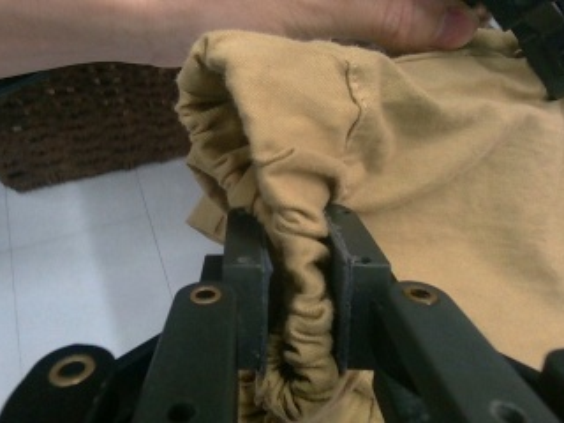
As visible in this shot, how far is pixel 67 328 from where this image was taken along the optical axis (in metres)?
0.221

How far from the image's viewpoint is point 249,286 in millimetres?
73

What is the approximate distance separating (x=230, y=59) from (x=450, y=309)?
63 millimetres

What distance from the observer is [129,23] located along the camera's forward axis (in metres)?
0.138

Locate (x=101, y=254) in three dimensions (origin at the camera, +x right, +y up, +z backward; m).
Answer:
(-0.122, -0.029, -0.250)

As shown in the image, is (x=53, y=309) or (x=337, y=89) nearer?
(x=337, y=89)

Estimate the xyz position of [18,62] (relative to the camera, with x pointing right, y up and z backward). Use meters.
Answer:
(-0.112, 0.063, -0.154)

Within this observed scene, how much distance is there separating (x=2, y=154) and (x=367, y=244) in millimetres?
251

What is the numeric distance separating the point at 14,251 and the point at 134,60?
169 mm

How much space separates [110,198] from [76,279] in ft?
0.212

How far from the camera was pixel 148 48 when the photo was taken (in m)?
0.147

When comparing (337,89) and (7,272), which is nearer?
(337,89)

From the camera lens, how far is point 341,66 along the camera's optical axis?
0.086m

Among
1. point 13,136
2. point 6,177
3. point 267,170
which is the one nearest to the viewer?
point 267,170

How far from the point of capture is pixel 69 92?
0.700ft

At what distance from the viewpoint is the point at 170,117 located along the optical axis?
26.1cm

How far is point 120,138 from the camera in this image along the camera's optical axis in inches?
10.18

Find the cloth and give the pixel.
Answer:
(443, 192)
